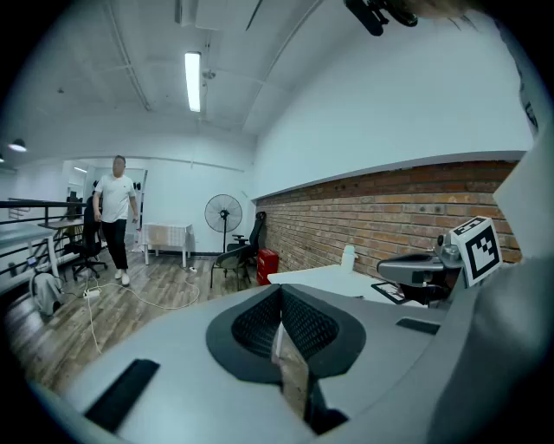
Query: Give me the depth of point (331, 219). Answer in a sentence.
Result: Its depth is about 1.053 m.
Query: Give me the depth of point (197, 122). Answer in a sentence.
Result: Its depth is about 2.385 m.
Query: Give me the depth of point (376, 300). Answer in a sentence.
Result: Its depth is about 0.443 m.
Query: Give me the depth of point (215, 159). Answer in a sentence.
Result: Its depth is about 2.664 m.
Query: Give me the depth of point (322, 273). Answer in a sentence.
Result: Its depth is about 0.758 m.
Query: Give me the depth of point (186, 127). Answer in a sentence.
Result: Its depth is about 2.285 m.
